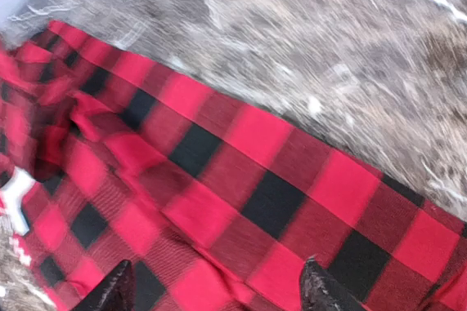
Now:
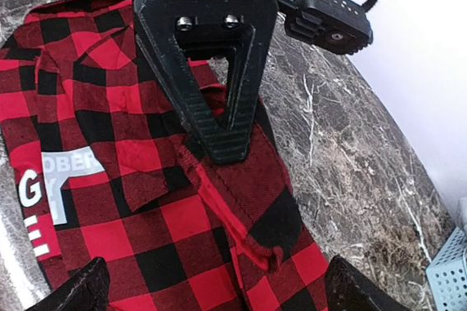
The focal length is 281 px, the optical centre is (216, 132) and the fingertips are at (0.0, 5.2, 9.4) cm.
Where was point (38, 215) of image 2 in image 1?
[14, 235]
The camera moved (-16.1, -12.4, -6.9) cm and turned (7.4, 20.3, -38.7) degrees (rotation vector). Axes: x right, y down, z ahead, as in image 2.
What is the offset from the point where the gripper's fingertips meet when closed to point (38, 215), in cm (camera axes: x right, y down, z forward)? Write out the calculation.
In image 1: (14, 235)
Lens distortion: too large to triangulate
Depth by eye ≈ 20.6 cm
Right of the camera ≈ -15.8 cm
Down from the camera ≈ 7.3 cm
From the fingertips = (right, down, depth) - fingertips = (-15.8, 7.3, 20.6) - (0.0, 5.2, 9.4) = (-15.8, 2.1, 11.2) cm
Would the fingertips close on that exact spot? no
